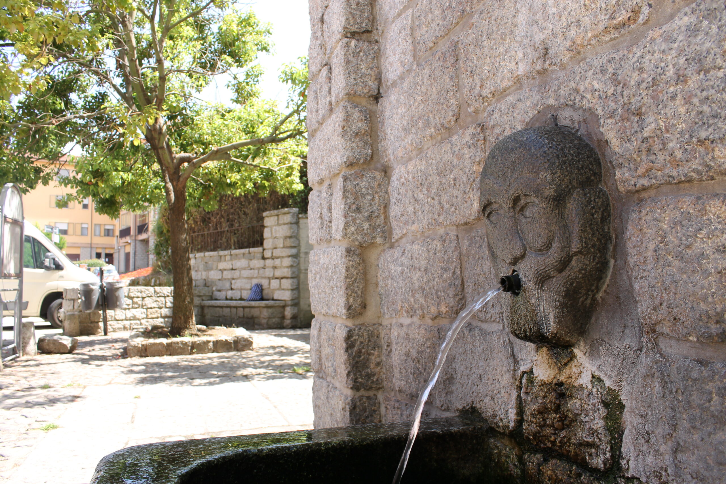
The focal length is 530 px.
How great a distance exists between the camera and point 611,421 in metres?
1.23

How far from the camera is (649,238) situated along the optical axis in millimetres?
1121

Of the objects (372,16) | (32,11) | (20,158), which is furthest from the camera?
(20,158)

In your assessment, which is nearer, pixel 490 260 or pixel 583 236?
pixel 583 236

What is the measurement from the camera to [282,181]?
9.41 meters

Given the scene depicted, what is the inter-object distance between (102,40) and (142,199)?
3060 mm

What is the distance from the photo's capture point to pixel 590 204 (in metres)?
1.20

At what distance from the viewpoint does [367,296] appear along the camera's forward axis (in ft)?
8.11

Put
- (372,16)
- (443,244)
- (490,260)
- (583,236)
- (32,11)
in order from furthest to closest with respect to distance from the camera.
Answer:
(32,11) > (372,16) > (443,244) > (490,260) > (583,236)

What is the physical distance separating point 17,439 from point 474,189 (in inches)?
151

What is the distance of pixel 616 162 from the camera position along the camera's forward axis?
3.93 ft

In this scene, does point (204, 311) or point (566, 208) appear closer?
point (566, 208)

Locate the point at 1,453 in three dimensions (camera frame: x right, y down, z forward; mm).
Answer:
(-2353, 1377, 3471)

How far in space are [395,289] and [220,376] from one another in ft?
14.7

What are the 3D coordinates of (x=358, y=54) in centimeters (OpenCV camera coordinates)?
(-2, -87, 248)

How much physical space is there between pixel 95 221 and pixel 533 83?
188 ft

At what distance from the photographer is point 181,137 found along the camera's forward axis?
9406 mm

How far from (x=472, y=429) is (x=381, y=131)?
4.61 ft

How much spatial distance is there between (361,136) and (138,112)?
19.0 feet

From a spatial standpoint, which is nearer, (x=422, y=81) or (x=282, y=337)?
(x=422, y=81)

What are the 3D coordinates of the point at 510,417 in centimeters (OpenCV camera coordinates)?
(43, 51, 155)

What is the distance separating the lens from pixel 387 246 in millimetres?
2438

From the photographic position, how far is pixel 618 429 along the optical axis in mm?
1211
